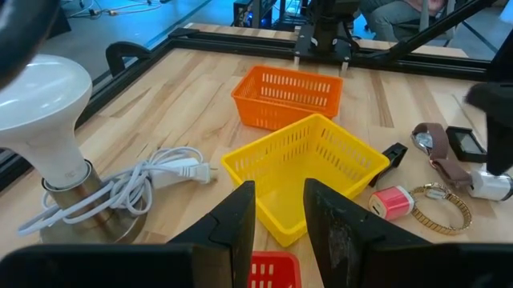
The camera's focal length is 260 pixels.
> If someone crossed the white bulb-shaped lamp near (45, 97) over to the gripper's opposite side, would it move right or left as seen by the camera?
right
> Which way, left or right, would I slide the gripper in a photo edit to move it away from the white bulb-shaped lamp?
right
